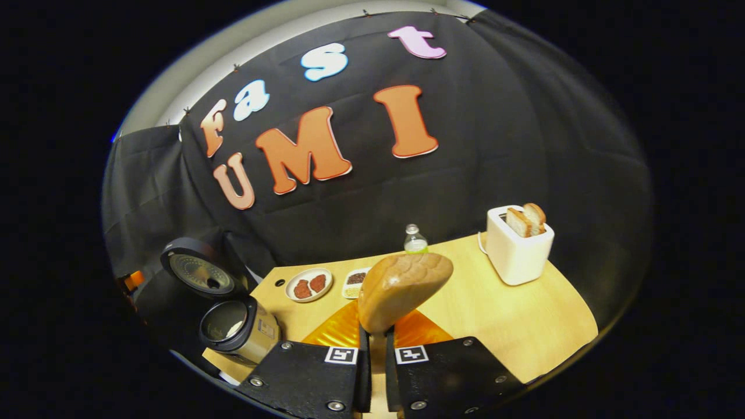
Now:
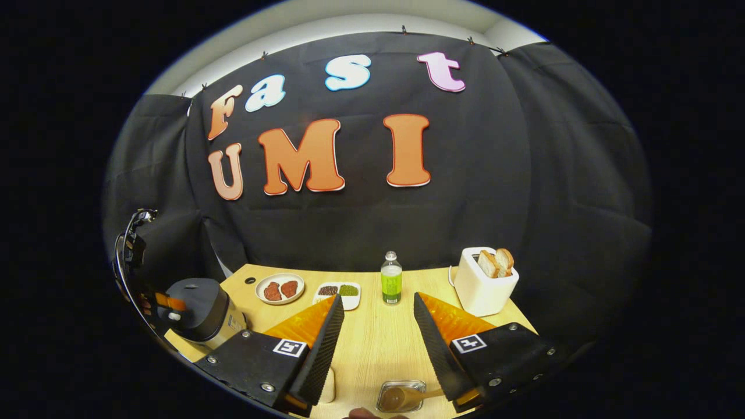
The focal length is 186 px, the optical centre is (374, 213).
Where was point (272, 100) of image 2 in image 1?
[258, 104]
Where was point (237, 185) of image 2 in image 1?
[248, 193]
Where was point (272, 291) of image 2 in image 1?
[302, 288]
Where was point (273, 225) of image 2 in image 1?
[291, 223]
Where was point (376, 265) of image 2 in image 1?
[401, 242]
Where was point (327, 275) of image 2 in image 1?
[354, 263]
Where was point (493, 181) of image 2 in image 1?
[502, 137]
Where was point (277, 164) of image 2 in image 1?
[280, 163]
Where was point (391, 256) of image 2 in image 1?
[412, 229]
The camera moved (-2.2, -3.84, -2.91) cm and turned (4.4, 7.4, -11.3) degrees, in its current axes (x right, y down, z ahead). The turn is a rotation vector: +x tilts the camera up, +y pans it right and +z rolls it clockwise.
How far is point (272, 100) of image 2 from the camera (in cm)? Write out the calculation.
Match in image 1: (258, 104)
Lens distortion: too large to triangulate
Depth by eye ≈ 54.9 cm
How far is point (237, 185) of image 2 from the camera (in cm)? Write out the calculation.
Match in image 1: (248, 193)
Lens distortion: too large to triangulate
Depth by eye ≈ 68.2 cm
